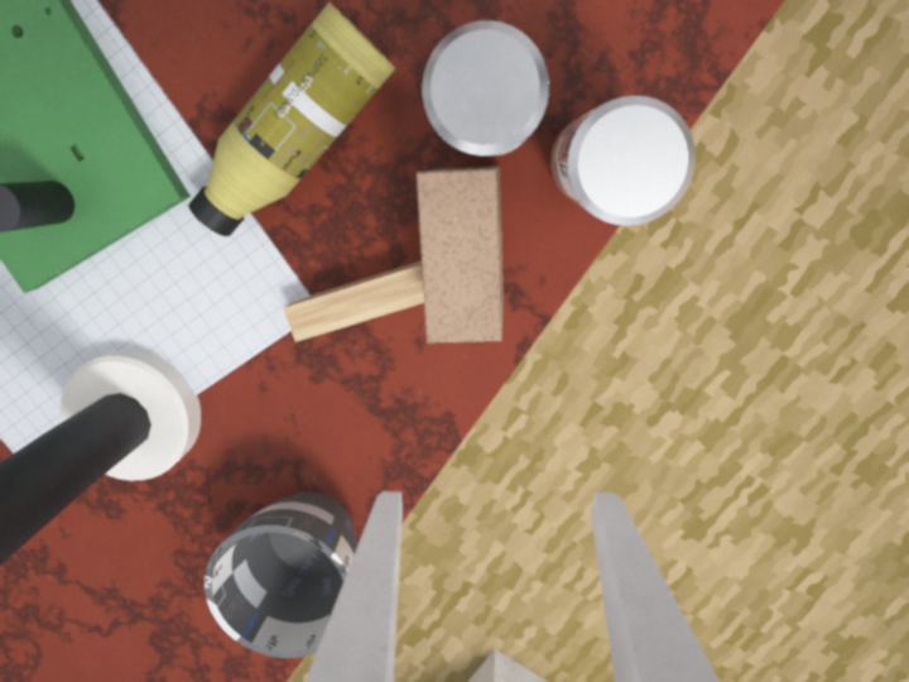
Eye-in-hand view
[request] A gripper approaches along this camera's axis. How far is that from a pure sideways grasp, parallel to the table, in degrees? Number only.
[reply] 74
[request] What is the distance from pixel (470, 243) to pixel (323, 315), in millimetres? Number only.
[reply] 136
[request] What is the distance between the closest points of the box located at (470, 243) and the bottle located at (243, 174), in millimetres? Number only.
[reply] 54
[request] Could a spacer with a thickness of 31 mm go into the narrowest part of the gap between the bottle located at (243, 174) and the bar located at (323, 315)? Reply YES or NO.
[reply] YES
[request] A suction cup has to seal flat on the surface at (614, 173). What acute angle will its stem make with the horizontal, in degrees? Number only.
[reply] 90
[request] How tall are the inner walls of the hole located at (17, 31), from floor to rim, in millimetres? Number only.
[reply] 8
